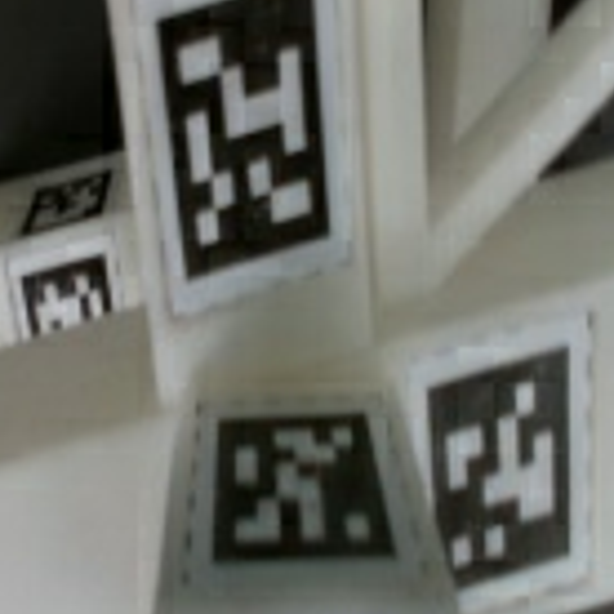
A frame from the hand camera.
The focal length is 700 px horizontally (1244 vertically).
- What's the depth to the small tagged block at (60,273), in centimeters?
= 17.5
- Kindly provide the distance between pixel (95,545) and the small tagged block at (60,273). Report lengths in centimeters.
= 7.9
- What's the distance to pixel (278,255) from the camera position, in centimeters?
= 10.6
- Quick one: depth of pixel (109,487), in centimeters?
= 10.6
- Depth reading at pixel (82,438), in centimeters?
= 10.4
- the depth at pixel (95,545), in centimeters?
= 10.7
